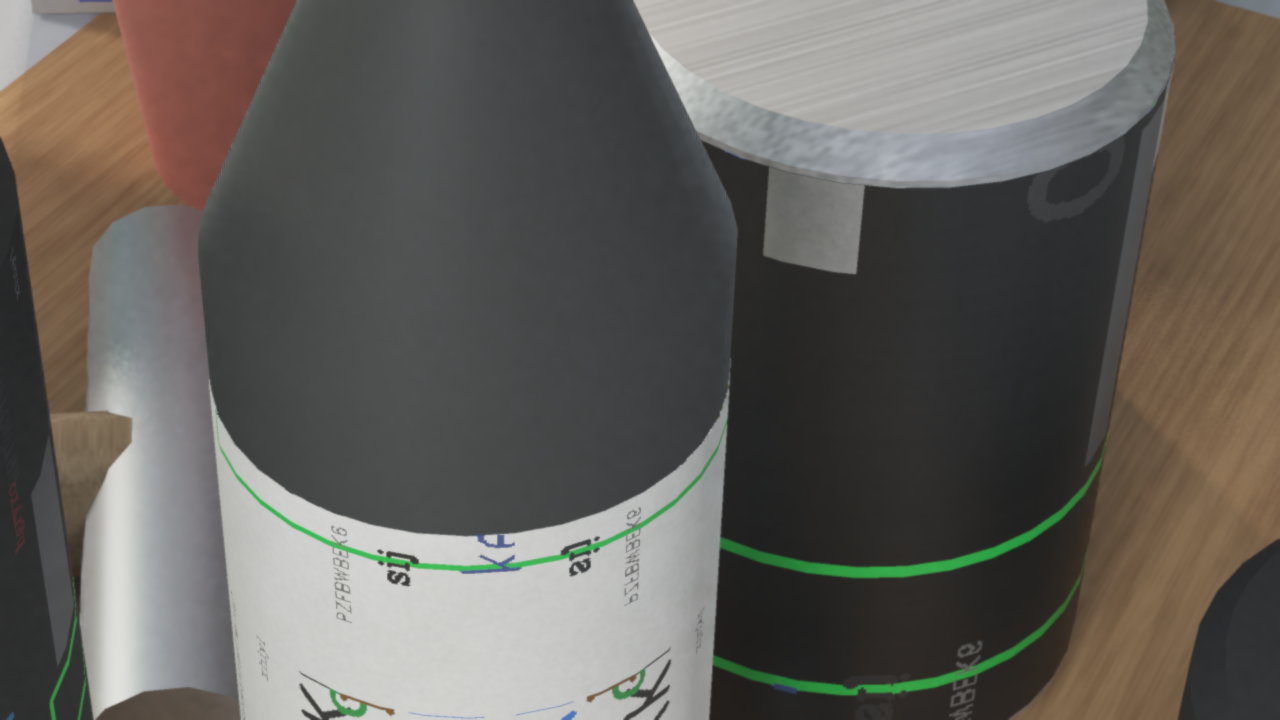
Query: Is the spot at 263,633 further back in the scene than the spot at 1262,627? True or false?
Result: False
Query: From this vantage point, how far off is the spot at 381,197? Don't use digits.
Result: Twenty-six centimetres
Query: At what distance from the camera does the spot at 1086,429 appear? Don't use digits.
Result: Thirty-seven centimetres
